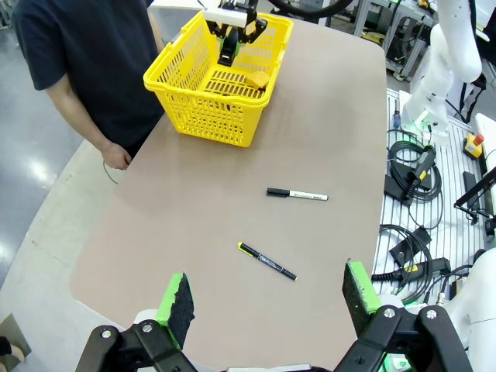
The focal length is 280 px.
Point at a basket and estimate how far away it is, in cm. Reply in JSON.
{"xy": [210, 116], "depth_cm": 56.9}
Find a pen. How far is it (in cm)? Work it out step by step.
Pixel: (267, 261)
Edge pixels: (238, 244), (296, 278)
Span in the image = sqrt((296 - 238)**2 + (278 - 244)**2) = 67 px
Real span ~ 13.3 cm
Depth = focal length * real span / span in the image = 280 * 13.3 / 67 = 55.6 cm
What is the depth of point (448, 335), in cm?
7.1
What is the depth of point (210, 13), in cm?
42.8
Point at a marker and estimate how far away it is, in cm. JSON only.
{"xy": [296, 194], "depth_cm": 60.7}
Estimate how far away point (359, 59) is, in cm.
88.1
